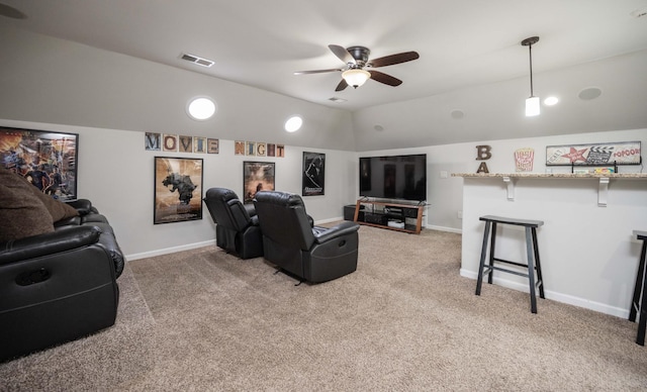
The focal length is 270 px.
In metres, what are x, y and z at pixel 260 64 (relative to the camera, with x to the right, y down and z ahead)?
(-0.80, -1.68, 3.46)

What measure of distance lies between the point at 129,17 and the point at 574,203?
4.42 metres

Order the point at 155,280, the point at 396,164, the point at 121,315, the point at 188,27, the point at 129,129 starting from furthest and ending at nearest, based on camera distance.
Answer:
the point at 396,164 > the point at 129,129 > the point at 155,280 > the point at 188,27 > the point at 121,315

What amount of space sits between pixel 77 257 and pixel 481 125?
231 inches

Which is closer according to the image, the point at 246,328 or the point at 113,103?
the point at 246,328

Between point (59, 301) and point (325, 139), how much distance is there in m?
5.44

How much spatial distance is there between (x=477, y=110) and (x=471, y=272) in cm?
304

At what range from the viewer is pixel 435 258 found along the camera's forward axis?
4098 mm

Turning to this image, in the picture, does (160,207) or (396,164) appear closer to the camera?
(160,207)

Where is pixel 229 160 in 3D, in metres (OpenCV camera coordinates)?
(-1.74, -0.67, 5.05)

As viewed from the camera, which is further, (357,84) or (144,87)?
(144,87)

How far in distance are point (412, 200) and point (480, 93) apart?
2.51 m

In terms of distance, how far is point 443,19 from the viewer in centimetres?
249

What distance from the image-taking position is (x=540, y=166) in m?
4.83

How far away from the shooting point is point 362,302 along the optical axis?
265 cm

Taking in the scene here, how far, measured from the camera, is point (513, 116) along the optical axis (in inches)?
184

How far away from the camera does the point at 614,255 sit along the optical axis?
239cm

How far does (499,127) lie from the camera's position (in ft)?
16.3

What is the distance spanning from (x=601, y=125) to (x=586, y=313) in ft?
11.1

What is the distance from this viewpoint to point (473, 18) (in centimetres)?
248

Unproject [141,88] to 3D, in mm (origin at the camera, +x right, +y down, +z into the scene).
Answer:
(-2385, -1407, 3555)

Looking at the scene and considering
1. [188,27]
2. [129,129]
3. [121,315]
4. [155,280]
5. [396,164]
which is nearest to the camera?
[121,315]

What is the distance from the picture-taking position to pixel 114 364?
66.3 inches
